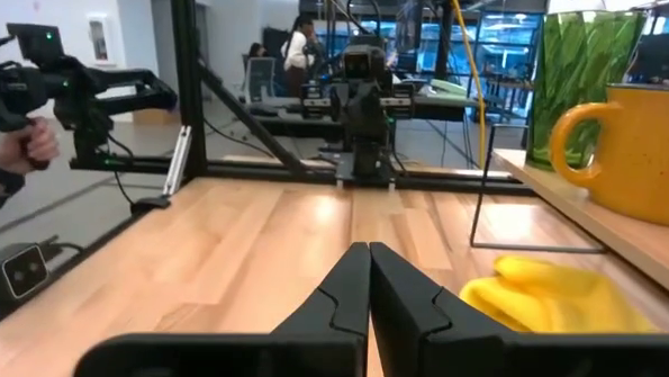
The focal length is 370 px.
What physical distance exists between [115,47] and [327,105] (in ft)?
17.967

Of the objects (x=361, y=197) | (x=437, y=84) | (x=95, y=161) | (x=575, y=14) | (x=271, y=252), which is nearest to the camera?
(x=575, y=14)

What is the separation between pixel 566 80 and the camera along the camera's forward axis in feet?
1.191

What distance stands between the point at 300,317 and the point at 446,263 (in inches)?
18.03

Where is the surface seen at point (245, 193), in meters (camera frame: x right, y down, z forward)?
(-0.170, 0.009, 0.700)

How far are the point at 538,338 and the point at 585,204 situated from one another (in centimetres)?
32.7

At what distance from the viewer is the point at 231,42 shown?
510.3 cm

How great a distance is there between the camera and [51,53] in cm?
69.3

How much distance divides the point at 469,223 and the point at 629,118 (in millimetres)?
362

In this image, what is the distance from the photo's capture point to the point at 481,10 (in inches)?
196.54

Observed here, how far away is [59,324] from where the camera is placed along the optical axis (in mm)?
346

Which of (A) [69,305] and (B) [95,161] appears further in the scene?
(B) [95,161]

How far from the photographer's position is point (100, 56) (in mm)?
4898

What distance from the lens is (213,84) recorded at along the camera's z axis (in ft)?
2.359

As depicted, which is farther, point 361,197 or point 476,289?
point 361,197

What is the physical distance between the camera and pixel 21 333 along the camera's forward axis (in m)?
0.335

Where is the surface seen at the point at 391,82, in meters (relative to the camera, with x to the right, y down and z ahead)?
(0.091, -0.167, 0.580)
